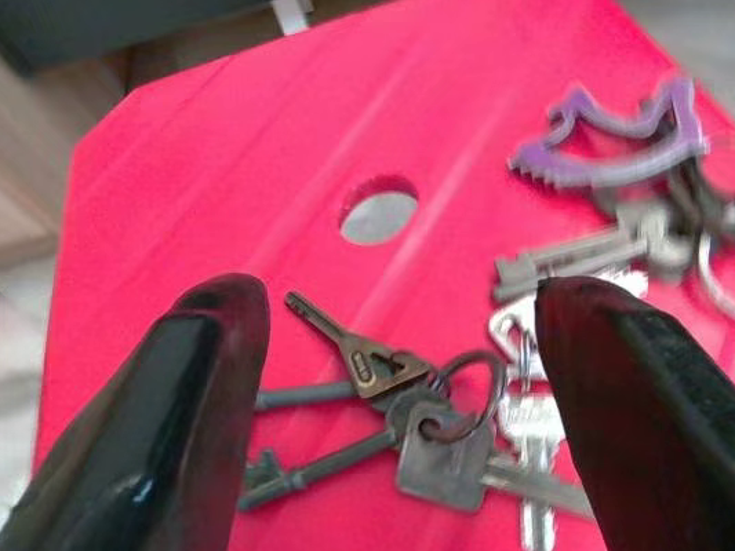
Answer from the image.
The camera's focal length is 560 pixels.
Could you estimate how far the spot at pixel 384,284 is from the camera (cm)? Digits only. 19.1
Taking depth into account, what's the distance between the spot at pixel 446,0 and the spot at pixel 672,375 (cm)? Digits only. 24.9
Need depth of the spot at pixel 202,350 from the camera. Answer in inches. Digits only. 2.7
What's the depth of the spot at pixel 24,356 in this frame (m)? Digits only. 0.787
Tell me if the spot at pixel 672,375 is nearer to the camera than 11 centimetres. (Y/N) Y
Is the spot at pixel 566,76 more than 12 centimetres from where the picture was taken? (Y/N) Y
